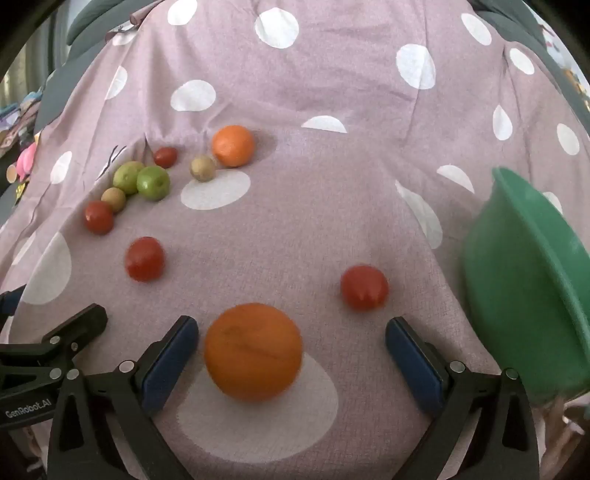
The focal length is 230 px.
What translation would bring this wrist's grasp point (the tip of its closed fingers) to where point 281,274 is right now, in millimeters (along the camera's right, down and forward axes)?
(-9, -23, 10)

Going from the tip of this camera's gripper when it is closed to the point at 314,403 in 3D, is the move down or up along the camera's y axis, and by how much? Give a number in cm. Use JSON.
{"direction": "down", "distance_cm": 3.1}

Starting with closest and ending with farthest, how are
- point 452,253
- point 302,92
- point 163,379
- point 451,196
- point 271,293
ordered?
1. point 163,379
2. point 271,293
3. point 452,253
4. point 451,196
5. point 302,92

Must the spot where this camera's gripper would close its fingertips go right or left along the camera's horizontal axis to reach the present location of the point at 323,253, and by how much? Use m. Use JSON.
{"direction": "right", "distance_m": 0.019}

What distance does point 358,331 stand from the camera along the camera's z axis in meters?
0.112

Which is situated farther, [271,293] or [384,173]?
[384,173]

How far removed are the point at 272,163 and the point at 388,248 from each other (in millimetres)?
158

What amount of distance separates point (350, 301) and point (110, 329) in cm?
14.6

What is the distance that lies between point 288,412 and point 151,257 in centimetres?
11.6

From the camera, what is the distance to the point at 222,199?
190 millimetres

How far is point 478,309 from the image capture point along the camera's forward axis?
0.100m

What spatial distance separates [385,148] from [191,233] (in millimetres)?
211

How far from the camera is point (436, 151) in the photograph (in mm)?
268

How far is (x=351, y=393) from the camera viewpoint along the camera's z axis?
3.50 inches

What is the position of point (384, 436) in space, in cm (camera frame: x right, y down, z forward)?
(4.1, 8.3, 7.2)

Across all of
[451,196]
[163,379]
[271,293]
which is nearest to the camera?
[163,379]

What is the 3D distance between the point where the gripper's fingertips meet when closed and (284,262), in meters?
0.035

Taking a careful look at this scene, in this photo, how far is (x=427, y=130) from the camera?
25.5 centimetres

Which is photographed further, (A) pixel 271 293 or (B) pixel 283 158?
(B) pixel 283 158

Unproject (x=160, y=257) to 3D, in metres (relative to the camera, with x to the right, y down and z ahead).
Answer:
(-0.085, 0.003, 0.128)

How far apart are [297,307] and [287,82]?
289 mm

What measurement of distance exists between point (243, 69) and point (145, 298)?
0.312 meters

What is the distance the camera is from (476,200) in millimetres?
210

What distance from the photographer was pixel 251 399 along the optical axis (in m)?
0.076

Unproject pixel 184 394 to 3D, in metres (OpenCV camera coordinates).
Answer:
(-0.052, 0.067, 0.085)

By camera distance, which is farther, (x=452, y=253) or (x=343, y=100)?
(x=343, y=100)

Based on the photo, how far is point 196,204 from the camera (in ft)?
0.605
